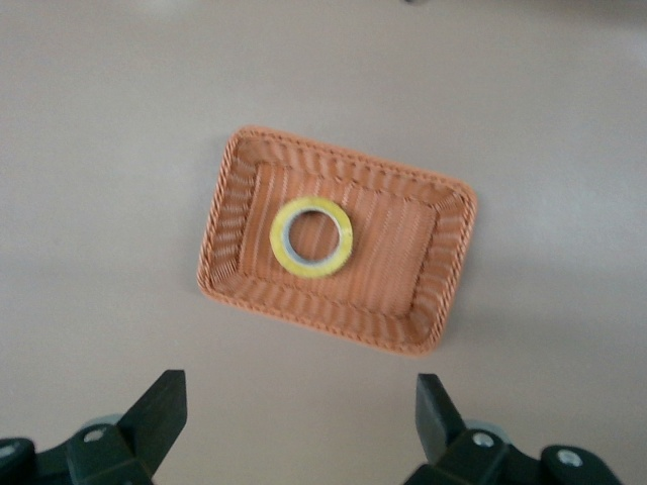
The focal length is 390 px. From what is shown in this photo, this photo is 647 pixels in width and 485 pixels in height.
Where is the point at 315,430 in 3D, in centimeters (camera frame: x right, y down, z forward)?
(-1.7, 29.0, 61.4)

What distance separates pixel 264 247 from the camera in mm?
595

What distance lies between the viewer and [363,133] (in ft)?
1.89

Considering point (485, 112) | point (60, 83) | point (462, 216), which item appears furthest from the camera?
point (60, 83)

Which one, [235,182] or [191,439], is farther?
[191,439]

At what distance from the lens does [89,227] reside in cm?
61.2

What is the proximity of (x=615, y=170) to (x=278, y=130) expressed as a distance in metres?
0.48

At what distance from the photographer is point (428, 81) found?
56.4 cm

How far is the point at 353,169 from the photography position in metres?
0.54

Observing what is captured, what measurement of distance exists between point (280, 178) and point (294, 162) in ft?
0.12

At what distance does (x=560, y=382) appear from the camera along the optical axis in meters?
0.58

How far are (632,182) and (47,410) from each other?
973mm

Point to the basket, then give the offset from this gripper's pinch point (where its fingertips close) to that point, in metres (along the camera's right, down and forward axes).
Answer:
(445, 254), offset (0.174, -0.052, 0.377)

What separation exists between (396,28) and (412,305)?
1.327ft

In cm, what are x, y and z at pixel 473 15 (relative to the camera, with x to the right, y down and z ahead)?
(21.0, -33.0, 55.4)

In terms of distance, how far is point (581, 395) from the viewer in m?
0.58

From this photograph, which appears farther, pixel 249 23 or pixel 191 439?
pixel 191 439

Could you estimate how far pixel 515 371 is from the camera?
1.925ft
